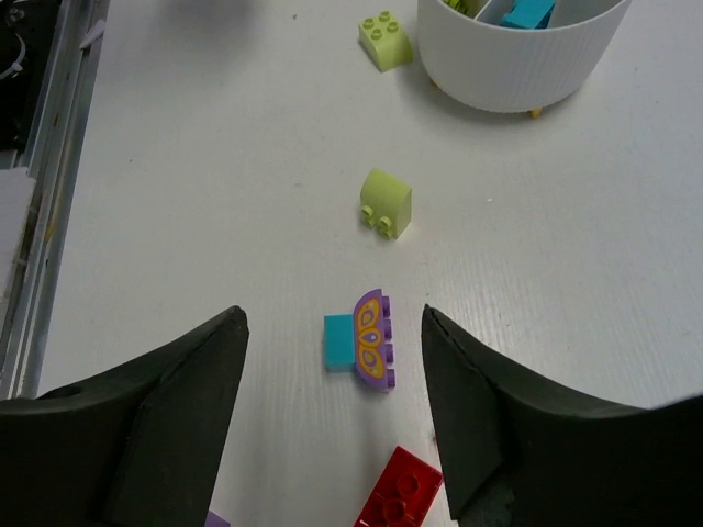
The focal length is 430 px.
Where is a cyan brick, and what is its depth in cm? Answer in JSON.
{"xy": [339, 342], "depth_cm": 27.1}
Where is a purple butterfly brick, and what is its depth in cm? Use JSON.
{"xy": [376, 339], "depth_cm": 26.9}
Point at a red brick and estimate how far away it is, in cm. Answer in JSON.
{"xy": [398, 489], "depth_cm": 24.5}
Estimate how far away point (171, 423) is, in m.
0.09
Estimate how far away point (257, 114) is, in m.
0.39
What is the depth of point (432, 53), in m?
0.33
